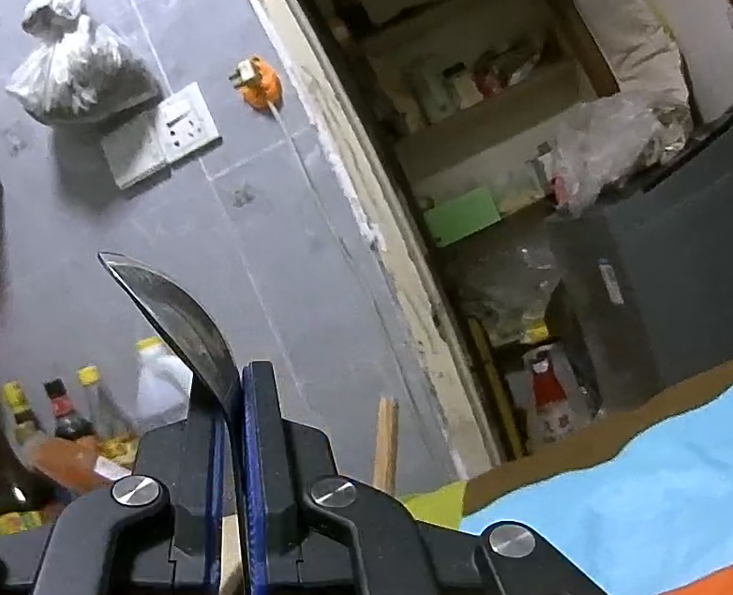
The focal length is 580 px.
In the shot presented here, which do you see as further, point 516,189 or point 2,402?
point 516,189

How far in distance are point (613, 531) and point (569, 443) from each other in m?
0.162

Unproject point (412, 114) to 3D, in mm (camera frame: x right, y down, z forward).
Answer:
(177, -621, 1929)

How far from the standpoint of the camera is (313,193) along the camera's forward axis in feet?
2.374

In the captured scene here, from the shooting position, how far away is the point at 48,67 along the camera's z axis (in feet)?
2.147

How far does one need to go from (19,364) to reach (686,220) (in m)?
1.234

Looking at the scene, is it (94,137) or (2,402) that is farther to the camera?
(2,402)

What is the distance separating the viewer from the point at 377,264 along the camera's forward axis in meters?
0.728

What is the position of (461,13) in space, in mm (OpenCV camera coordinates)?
(386, -988, 1877)

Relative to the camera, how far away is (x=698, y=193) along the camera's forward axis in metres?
0.992

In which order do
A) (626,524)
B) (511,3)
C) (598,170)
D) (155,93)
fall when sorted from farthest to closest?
(511,3) → (598,170) → (155,93) → (626,524)

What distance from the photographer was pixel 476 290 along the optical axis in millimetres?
1953

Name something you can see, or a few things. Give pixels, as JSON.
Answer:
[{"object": "spoon", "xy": [177, 319]}]

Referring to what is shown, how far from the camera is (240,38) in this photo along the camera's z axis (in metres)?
0.705

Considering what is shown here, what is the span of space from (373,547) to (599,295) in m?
1.273

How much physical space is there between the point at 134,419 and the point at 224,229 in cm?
32.1

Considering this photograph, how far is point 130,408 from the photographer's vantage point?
0.797 meters

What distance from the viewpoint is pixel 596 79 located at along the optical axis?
1.743 metres
